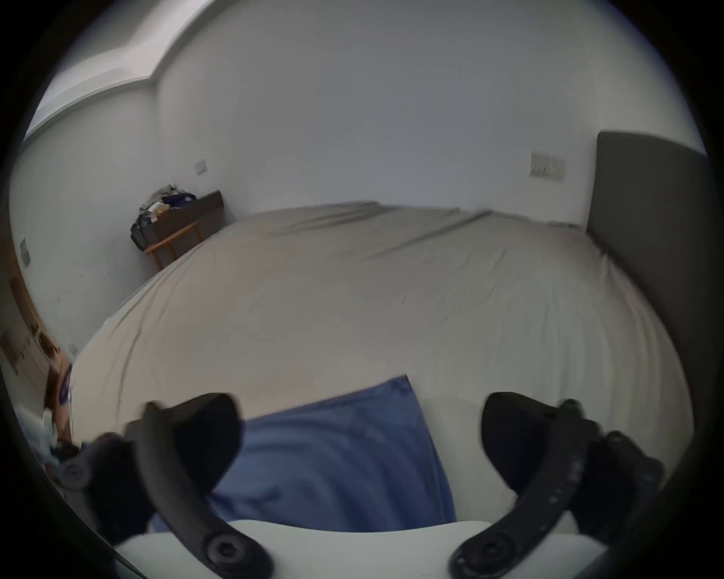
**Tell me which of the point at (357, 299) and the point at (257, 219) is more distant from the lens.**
point at (257, 219)

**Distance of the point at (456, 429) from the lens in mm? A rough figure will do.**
206

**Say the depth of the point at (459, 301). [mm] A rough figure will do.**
389

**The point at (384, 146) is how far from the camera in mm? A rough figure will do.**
818

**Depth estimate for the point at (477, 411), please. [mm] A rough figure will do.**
218

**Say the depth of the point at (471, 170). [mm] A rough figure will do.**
744

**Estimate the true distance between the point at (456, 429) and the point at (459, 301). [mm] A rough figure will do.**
246

